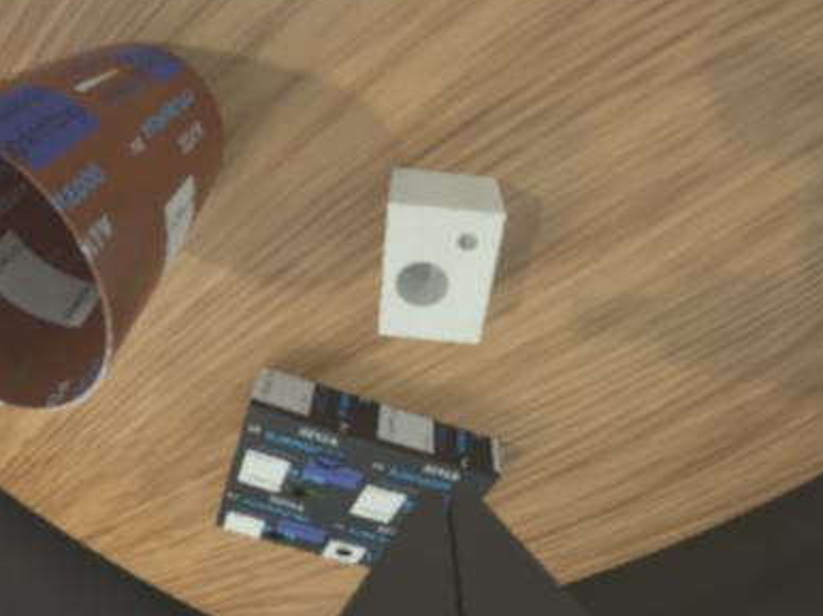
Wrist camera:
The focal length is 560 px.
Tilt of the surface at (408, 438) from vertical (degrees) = 0
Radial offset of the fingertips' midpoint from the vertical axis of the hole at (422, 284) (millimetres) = 11
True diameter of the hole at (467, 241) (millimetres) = 8
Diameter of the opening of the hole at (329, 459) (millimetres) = 18
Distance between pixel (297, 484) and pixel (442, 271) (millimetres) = 160
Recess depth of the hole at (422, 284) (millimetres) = 23
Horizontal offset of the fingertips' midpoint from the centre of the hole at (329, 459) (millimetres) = 139
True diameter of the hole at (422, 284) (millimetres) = 22
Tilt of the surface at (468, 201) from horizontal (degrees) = 88
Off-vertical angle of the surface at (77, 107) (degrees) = 1
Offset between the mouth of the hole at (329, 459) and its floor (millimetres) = 3
